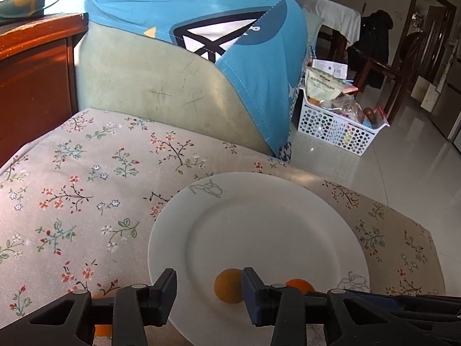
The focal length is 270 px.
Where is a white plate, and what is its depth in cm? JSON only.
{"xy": [264, 223], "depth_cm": 26.6}
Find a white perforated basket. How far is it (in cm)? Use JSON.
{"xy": [320, 123], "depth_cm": 110.8}
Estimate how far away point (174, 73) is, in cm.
31.3
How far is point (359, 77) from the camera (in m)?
1.58
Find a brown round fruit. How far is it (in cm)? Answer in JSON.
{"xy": [228, 281], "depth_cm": 20.3}
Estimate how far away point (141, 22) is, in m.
0.27
